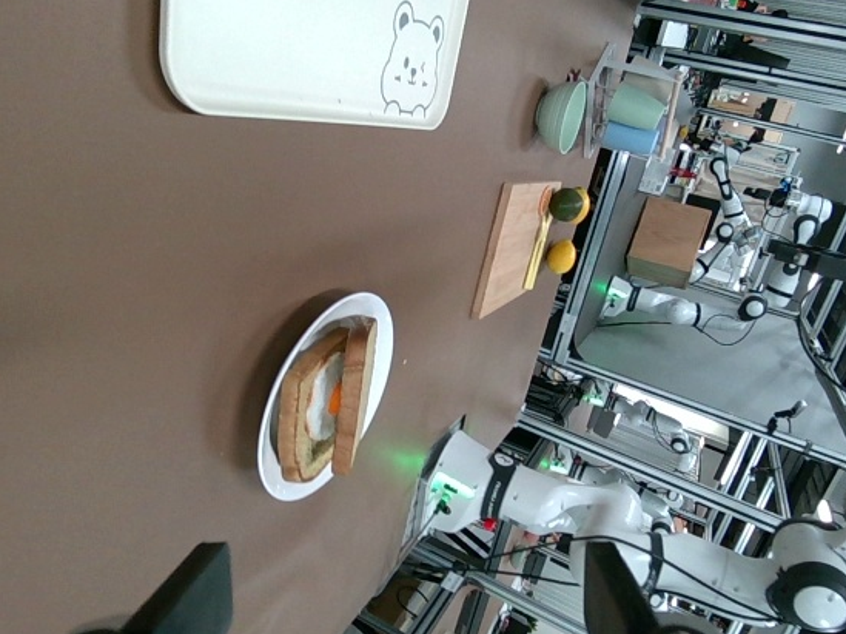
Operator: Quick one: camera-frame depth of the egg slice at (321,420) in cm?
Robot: 59.1
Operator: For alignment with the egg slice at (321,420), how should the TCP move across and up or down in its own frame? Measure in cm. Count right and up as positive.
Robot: -11.5, -6.7
